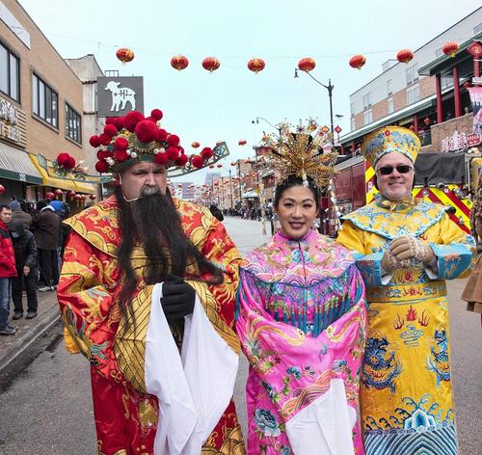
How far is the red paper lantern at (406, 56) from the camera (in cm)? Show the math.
Endpoints: (396, 56), (413, 56)
Physical size: about 35.8 cm
Size in the image = 413 - 396 = 17 px
Focal length: about 450 px
Depth = focal length * physical size / size in the image = 450 * 35.8 / 17 = 947.6 cm
